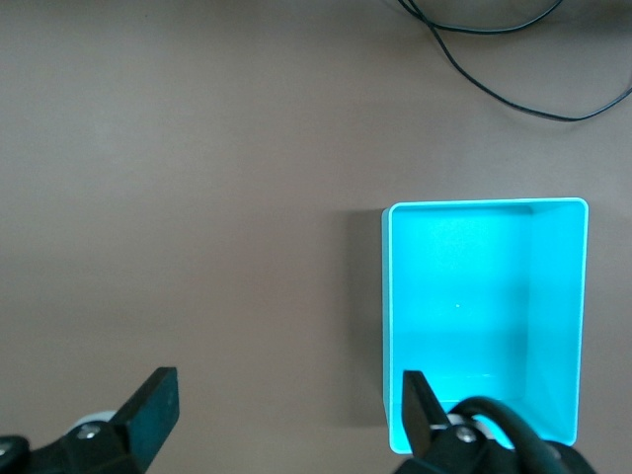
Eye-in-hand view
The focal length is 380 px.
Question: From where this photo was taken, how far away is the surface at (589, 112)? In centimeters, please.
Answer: 53.9

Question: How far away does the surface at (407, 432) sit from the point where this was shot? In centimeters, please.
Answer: 13.8

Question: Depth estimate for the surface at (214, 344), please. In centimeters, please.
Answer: 56.4

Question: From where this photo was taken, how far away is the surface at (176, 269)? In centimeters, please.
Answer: 55.3

